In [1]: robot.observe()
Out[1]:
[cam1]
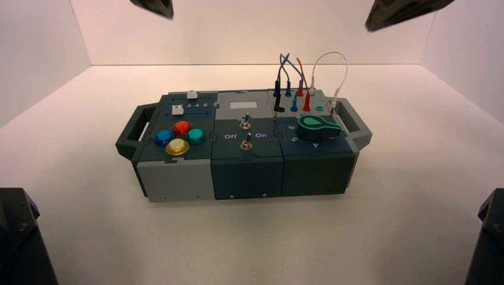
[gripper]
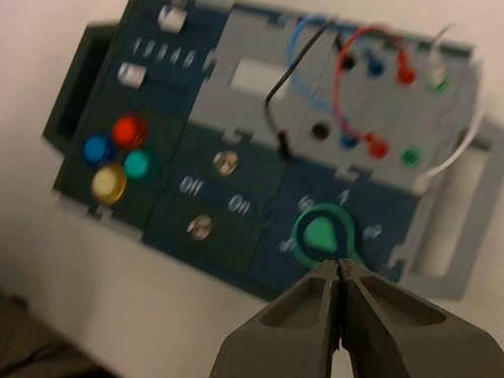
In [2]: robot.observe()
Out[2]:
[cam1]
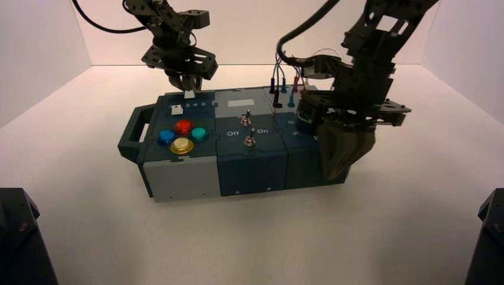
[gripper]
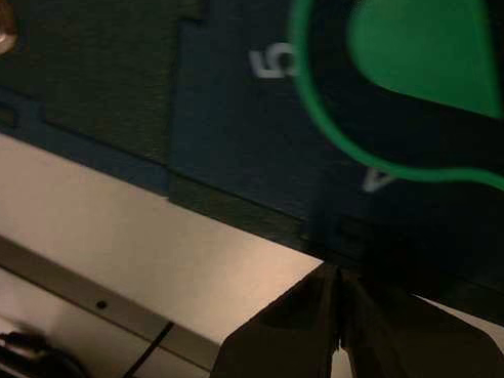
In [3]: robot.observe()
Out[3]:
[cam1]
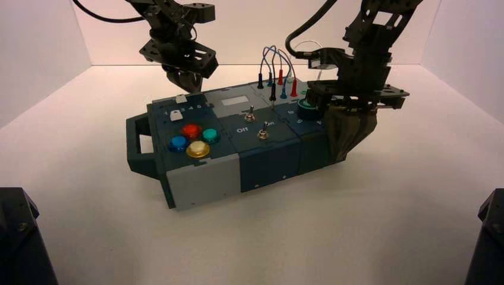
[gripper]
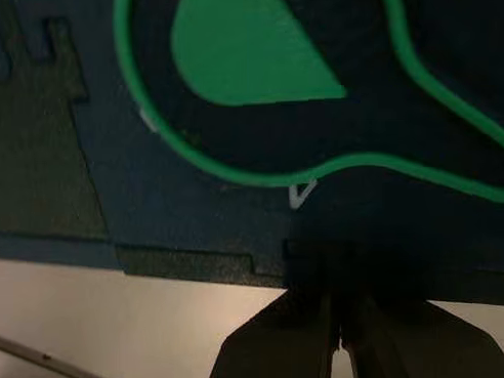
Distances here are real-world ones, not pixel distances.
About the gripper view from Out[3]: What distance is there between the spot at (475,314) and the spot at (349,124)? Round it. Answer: They're about 16 cm apart.
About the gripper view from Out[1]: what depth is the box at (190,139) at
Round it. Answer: Roughly 36 cm.
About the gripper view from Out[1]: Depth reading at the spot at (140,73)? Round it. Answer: It's roughly 40 cm from the lens.
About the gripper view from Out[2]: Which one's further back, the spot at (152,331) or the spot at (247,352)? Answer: The spot at (152,331), by depth.
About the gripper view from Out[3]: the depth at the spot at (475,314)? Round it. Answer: Approximately 19 cm.
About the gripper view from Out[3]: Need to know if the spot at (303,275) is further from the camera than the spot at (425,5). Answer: yes
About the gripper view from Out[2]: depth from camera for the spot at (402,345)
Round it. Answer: Around 8 cm.
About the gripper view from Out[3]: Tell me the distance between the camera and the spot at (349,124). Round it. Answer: 8 cm.
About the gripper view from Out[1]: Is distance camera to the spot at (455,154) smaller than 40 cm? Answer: yes
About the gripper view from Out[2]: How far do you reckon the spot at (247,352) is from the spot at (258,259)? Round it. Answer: That's roughly 16 cm.
